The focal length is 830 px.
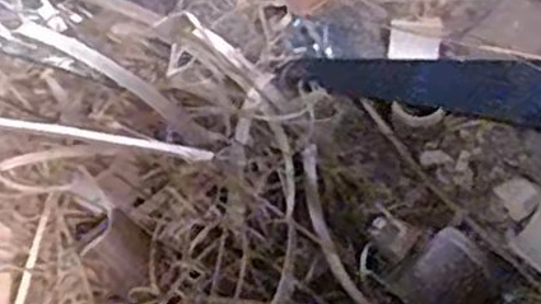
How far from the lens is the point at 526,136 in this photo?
894 millimetres

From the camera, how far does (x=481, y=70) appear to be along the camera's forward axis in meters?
0.93

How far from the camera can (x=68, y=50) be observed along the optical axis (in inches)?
31.08

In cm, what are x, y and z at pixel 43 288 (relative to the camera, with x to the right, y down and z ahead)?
(-19.9, 11.9, 75.4)

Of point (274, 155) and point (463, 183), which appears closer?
point (274, 155)

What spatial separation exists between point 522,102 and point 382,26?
21.4cm

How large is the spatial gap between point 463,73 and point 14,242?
51.0 cm

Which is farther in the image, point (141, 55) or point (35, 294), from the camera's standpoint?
point (141, 55)

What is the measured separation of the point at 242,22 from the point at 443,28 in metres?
0.26

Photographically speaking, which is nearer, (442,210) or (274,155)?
(274,155)

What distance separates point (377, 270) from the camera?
84.1cm

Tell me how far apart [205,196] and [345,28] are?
1.207 ft

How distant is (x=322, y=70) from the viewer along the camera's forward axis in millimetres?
963

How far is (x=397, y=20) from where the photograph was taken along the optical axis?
103.0cm

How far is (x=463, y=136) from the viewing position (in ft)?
2.99

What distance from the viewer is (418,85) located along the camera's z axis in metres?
0.95

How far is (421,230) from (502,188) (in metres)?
0.10

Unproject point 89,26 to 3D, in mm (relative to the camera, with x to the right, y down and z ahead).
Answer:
(-190, -133, 881)

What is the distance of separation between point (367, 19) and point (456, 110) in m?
0.19

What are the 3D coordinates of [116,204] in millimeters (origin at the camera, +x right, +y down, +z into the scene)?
(-138, 46, 761)

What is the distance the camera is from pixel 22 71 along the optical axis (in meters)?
0.79
